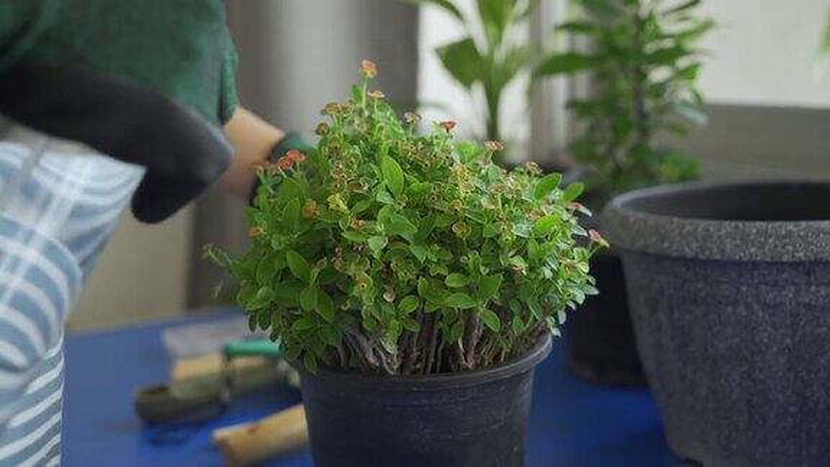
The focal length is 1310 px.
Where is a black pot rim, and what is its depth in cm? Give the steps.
Location: (434, 381)
Edges: (301, 375), (549, 352)
Size in pixels = sqrt((549 - 301)**2 + (375 - 352)**2) = 249 px
True size ~ 18.3 cm
Distance from the camera = focal length * true size / size in pixels = 1310 * 18.3 / 249 = 96.3 cm
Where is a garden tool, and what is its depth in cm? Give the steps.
Location: (215, 385)
Edges: (139, 415), (283, 361)
Size in pixels = sqrt((283 - 139)**2 + (415 - 361)**2) = 154 px
True size ~ 15.2 cm
Distance from the camera = focal length * true size / size in pixels = 1310 * 15.2 / 154 = 129.3 cm
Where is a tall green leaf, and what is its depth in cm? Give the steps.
Location: (567, 64)
Edges: (535, 69), (601, 58)
Size in pixels = sqrt((601 - 535)**2 + (69 - 58)**2) = 67 px
True size ~ 7.2 cm
Distance from the camera = focal length * true size / size in pixels = 1310 * 7.2 / 67 = 140.8 cm
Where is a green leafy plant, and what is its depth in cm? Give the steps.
Location: (408, 247)
Edges: (212, 250), (587, 264)
Size in pixels = sqrt((587 - 212)**2 + (264 - 250)**2) = 375 px
True size ~ 27.5 cm
Distance from the camera = focal length * true size / size in pixels = 1310 * 27.5 / 375 = 96.1 cm
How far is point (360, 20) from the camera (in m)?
1.850
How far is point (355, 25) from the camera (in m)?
1.858
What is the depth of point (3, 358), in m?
0.845
